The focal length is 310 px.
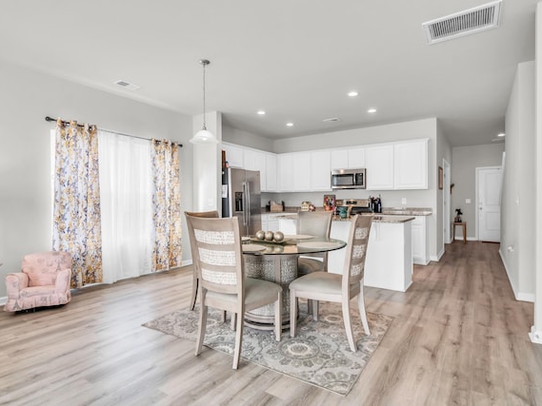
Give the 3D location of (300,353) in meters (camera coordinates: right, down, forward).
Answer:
(0.22, 1.11, 2.32)

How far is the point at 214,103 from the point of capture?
16.1 feet

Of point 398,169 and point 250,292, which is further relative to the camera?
point 398,169

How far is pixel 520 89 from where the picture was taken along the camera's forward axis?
3533 millimetres

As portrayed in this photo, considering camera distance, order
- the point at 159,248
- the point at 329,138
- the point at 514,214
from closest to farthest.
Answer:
the point at 514,214
the point at 159,248
the point at 329,138

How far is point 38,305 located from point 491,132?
867cm

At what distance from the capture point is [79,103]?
13.5ft

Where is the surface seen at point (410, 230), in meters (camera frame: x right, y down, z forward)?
(1.87, 0.37, 4.25)

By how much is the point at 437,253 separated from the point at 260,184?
368cm

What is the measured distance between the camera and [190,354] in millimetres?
2331

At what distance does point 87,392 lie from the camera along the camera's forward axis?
186 cm

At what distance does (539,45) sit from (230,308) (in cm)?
311

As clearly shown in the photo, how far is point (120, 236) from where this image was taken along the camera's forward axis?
4.58 m

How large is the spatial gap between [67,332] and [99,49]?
2706mm

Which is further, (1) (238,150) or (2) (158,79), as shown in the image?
(1) (238,150)

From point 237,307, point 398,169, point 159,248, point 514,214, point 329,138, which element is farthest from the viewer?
point 329,138

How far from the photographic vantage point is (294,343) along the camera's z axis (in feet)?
8.12

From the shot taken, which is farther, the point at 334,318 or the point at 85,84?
the point at 85,84

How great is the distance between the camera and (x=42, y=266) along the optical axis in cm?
349

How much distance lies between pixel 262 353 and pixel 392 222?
2429 mm

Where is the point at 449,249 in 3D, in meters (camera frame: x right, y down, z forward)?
(4.09, 1.07, 7.25)

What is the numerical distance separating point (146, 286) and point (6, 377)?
220 cm

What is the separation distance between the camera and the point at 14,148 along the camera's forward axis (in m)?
3.57
